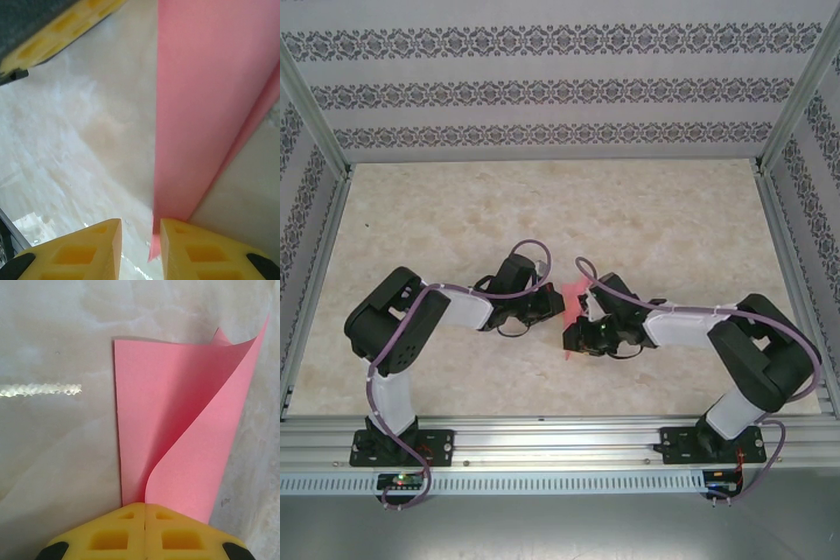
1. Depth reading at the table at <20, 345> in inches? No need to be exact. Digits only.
2
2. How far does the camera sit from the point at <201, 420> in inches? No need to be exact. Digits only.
4
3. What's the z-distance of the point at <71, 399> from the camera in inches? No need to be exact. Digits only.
3
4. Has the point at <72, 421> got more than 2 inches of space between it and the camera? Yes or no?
Yes.
